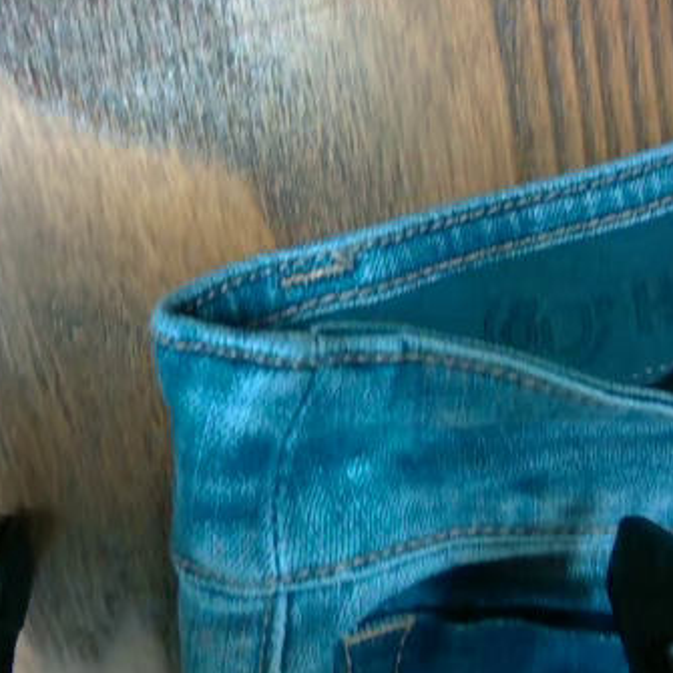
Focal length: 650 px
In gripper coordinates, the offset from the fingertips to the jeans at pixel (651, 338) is 6 centimeters right, 2 centimeters up and 3 centimeters forward.
